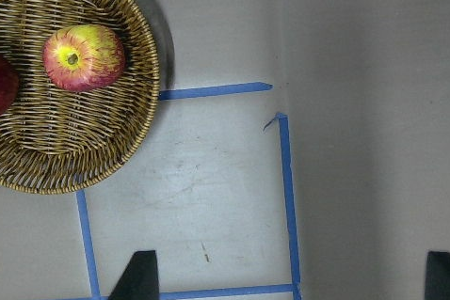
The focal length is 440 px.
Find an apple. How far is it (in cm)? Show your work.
Location: (84, 55)
Edges: (44, 64), (123, 51)
Size in pixels = √((123 − 44)² + (64 − 51)²) = 80 px
Actual size ≈ 7.2 cm
Distance = focal length × actual size ÷ size in pixels = 440 × 7.2 ÷ 80 = 39.6 cm
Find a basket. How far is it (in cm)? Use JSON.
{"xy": [58, 141], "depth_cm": 47.7}
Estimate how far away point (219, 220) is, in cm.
49.1
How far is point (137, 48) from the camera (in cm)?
44.6
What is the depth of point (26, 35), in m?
0.46
